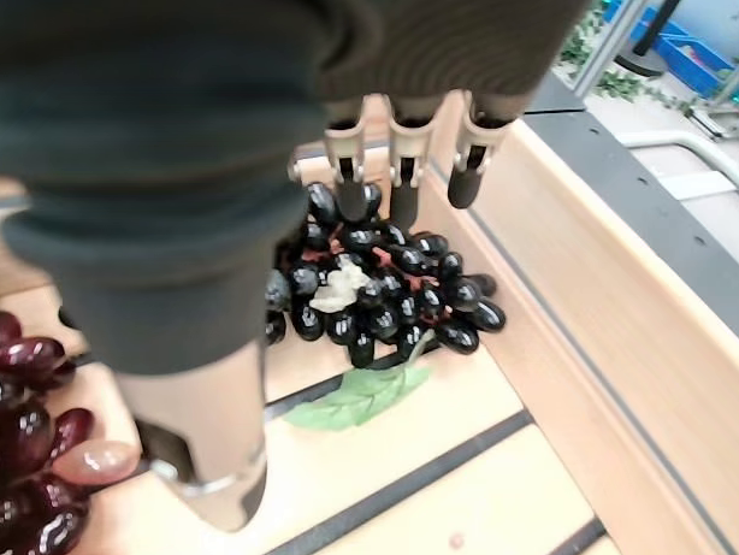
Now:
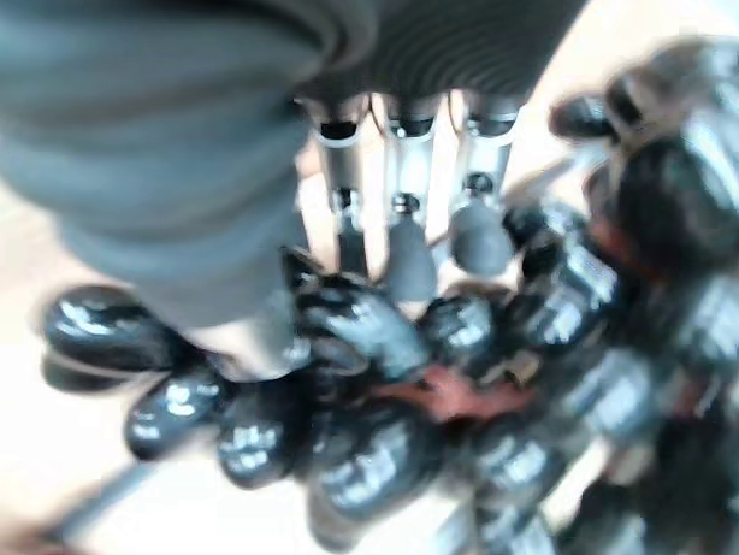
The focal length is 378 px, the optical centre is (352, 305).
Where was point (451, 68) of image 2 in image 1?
on the gripper
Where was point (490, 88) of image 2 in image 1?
on the gripper
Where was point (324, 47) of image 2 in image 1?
on the gripper
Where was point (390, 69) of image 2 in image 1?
on the gripper
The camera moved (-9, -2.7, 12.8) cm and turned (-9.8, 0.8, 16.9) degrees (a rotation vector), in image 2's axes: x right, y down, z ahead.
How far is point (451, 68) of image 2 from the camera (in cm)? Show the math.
Match in image 1: it moves with the camera, so can't triangulate
Depth: about 6.6 cm
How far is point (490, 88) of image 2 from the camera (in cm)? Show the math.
Match in image 1: it moves with the camera, so can't triangulate
Depth: about 7.5 cm
